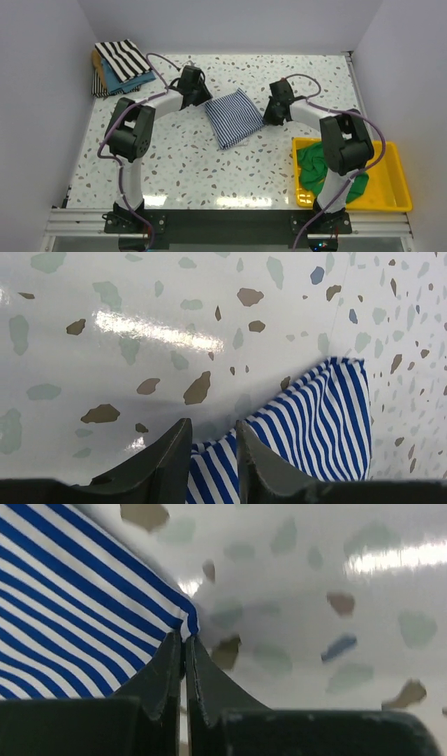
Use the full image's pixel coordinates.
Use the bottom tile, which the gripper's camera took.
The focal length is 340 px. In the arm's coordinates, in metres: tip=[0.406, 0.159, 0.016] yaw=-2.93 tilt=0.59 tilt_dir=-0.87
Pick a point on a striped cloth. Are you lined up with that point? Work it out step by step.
Striped cloth: at (6, 578)
Going straight down, the gripper lands at: (188, 635)
Error right in the picture ≈ -0.082 m
Error up in the picture ≈ 0.025 m
Picture right, in the arm's axes = (cos(yaw), sin(yaw)) = (cos(-2.93), sin(-2.93)) = (-0.978, -0.210)
Picture up, in the arm's axes = (-sin(yaw), cos(yaw)) = (0.210, -0.978)
Move = error right × picture right + error up × picture up = -0.082 × (-0.978, -0.210) + 0.025 × (0.210, -0.978) = (0.085, -0.007) m
Target = tip + move = (0.406, 0.159) + (0.085, -0.007) = (0.491, 0.152) m
Distance to move = √(0.085² + (-0.007)²) = 0.085 m
Lined up (within 0.02 m)? 0.085 ≥ 0.02, so no
